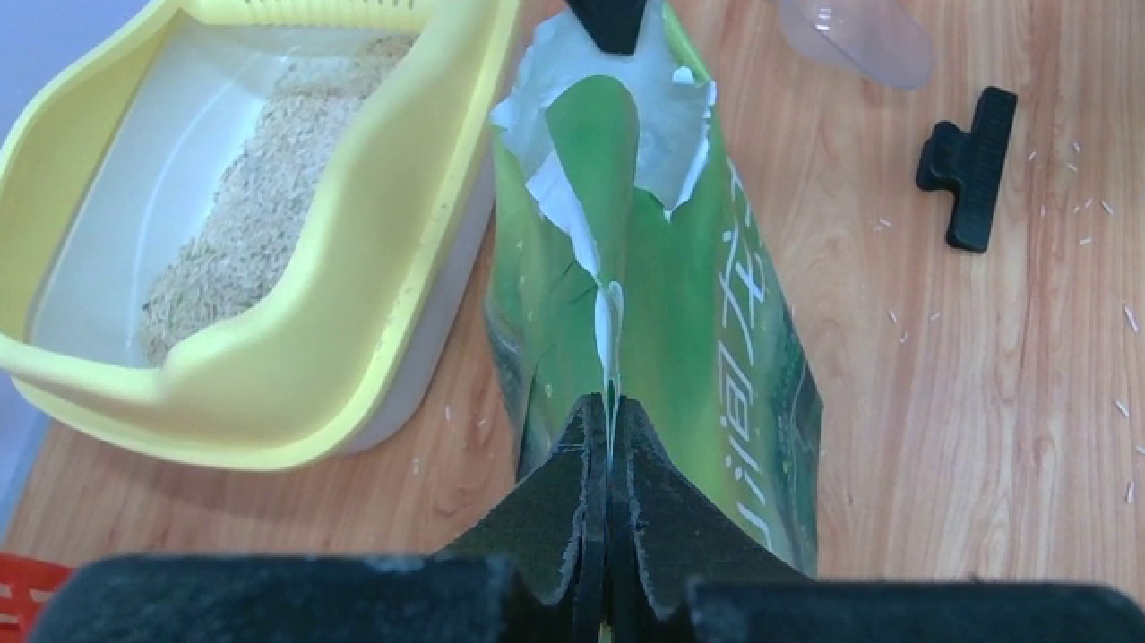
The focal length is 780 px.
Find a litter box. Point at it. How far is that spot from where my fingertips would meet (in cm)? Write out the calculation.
Where the fingertips would meet: pixel (609, 415), depth ~ 14.9 cm
Litter box: pixel (400, 192), depth ~ 40.3 cm
Ahead = object depth - fingertip depth = 40.3 - 14.9 = 25.4 cm
Right of the fingertips ~ -11.1 cm
Down from the fingertips ~ -8.6 cm
Distance = sqrt(ahead**2 + right**2 + down**2) = sqrt(25.4**2 + (-11.1)**2 + (-8.6)**2) = 29.0 cm
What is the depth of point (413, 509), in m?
0.461
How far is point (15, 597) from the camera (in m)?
0.314
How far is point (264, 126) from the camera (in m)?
0.592
